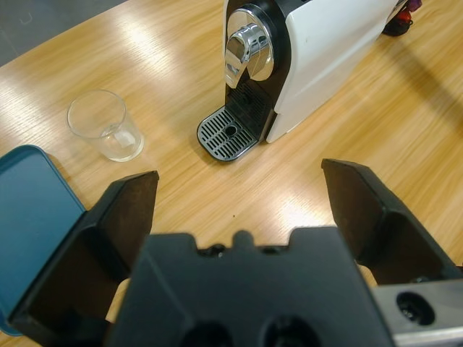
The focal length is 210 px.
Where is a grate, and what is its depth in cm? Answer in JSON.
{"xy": [222, 135], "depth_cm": 34.2}
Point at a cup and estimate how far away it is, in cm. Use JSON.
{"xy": [98, 118], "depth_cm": 32.0}
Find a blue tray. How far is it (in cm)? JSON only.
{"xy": [40, 209], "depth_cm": 31.2}
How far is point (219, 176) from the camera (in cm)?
35.3
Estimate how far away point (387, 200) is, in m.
0.076
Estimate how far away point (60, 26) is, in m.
1.280
